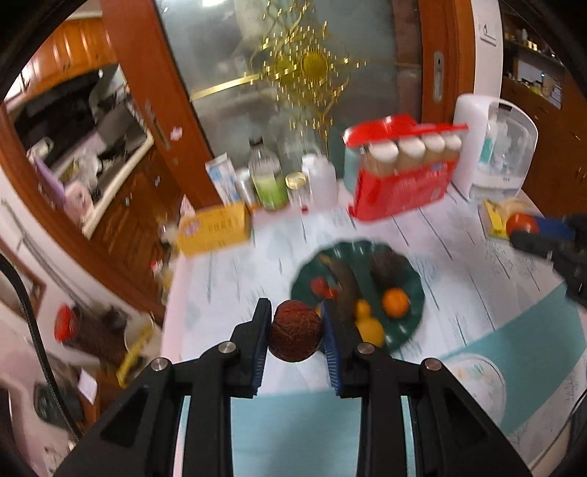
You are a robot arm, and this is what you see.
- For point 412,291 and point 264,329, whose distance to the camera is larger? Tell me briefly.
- Point 412,291, it's more distant.
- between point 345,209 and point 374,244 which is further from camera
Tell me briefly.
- Looks like point 345,209.
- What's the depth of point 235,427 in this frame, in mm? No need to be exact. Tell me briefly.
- About 284 millimeters.
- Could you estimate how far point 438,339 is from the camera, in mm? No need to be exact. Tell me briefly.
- Its depth is about 312 millimeters.
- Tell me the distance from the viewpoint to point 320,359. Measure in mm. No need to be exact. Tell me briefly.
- Somewhere near 343 millimeters.
